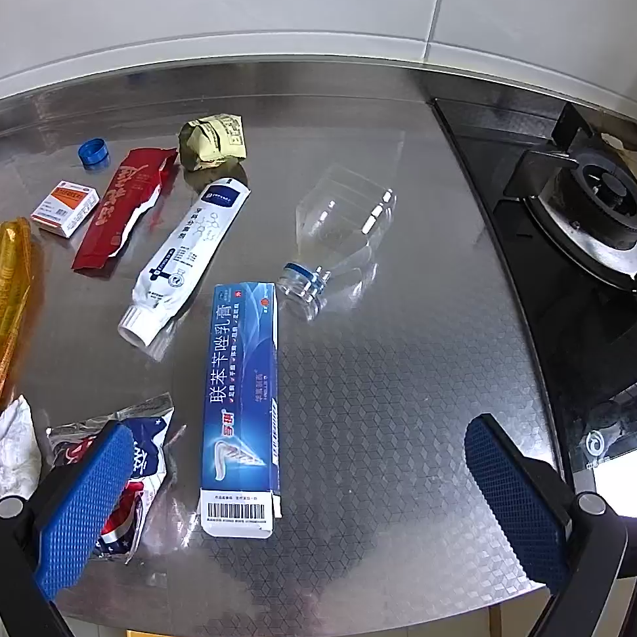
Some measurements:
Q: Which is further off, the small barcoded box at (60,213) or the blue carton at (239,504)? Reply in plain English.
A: Seen from the camera, of the small barcoded box at (60,213) and the blue carton at (239,504) the further one is the small barcoded box.
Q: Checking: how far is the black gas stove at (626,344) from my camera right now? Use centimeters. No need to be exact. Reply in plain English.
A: Looking through the camera, the black gas stove at (626,344) is about 27 centimeters away.
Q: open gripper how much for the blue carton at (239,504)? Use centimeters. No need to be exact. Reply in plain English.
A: The real-world width of the blue carton at (239,504) is close to 4 centimeters.
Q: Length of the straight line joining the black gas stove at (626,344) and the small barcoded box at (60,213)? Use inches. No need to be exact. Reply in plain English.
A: Measured in 3D, the distance from the black gas stove at (626,344) to the small barcoded box at (60,213) is 20 inches.
